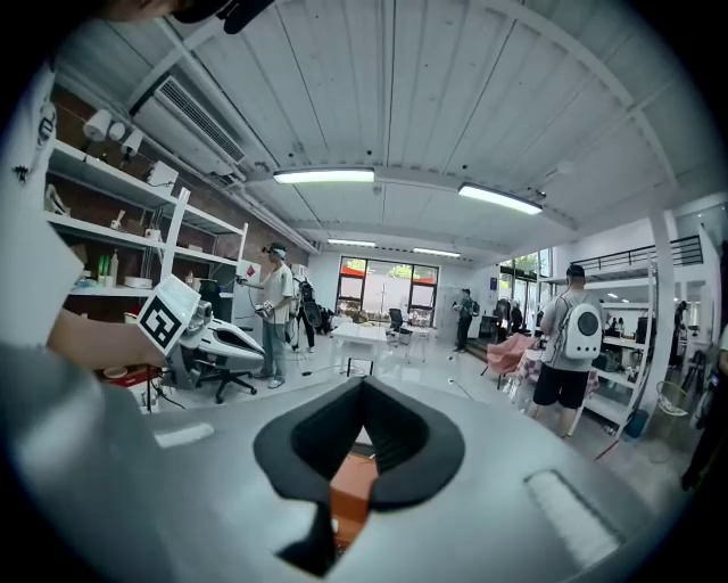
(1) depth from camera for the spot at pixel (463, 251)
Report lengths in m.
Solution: 4.135 meters
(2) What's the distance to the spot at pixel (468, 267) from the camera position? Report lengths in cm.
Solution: 451.7 centimeters
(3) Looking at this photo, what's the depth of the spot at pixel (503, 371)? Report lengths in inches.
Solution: 84.9 inches
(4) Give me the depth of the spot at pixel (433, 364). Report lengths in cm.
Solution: 317.9 centimeters
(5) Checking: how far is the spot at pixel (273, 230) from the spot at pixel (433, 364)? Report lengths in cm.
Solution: 452.4 centimeters
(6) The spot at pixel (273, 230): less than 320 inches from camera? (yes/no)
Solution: yes
